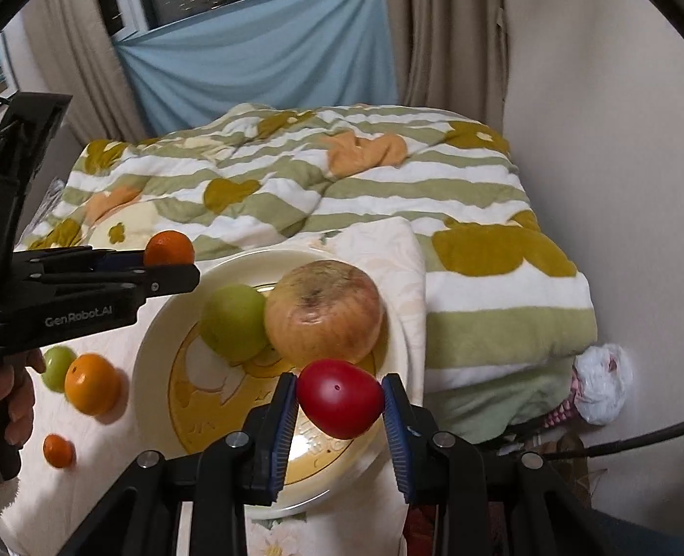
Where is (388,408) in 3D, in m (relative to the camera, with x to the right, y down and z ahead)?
(0.017, 0.046, 0.098)

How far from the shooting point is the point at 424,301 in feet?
0.740

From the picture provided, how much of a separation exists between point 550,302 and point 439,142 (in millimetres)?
610

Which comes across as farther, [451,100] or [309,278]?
[451,100]

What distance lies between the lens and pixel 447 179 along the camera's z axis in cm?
63.6

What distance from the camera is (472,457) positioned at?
2.41 inches

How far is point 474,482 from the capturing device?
2.05 inches

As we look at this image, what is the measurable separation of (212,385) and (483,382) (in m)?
0.341

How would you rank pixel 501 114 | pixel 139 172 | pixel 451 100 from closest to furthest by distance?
pixel 139 172 < pixel 501 114 < pixel 451 100

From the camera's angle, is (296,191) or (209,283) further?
(296,191)

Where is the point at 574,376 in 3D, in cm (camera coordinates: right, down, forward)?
(45.3, 17.6, 42.8)

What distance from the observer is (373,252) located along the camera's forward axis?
0.872ft

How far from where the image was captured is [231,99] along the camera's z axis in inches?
48.44

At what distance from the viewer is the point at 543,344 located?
0.320 m

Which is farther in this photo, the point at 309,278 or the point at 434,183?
the point at 434,183

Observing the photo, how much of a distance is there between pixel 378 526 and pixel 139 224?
33.18 inches

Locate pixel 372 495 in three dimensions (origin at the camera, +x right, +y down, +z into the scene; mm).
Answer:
(19, 127, 142)

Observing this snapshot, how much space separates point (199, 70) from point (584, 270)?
1.713 metres

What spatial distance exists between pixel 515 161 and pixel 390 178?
60.3cm

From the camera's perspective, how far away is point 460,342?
0.351m

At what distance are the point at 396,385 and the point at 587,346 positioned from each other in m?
0.380

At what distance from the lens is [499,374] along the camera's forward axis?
1.141 ft

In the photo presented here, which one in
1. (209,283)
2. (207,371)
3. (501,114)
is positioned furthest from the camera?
(501,114)
